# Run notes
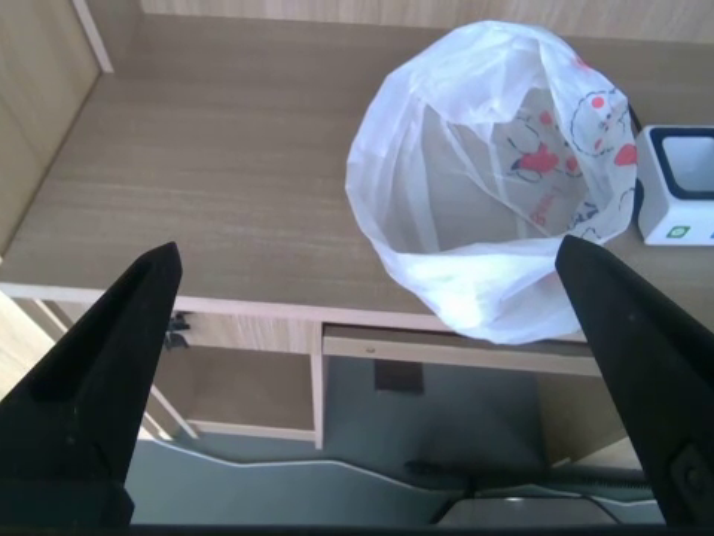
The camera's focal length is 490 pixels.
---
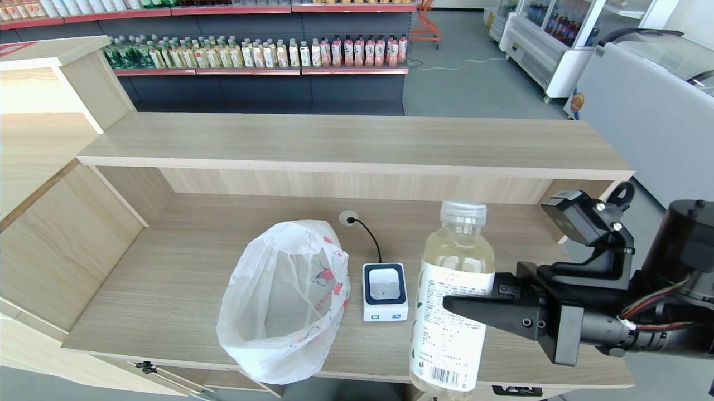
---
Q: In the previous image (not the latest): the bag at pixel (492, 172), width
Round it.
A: The bag at pixel (492, 172) measures 26 cm across.
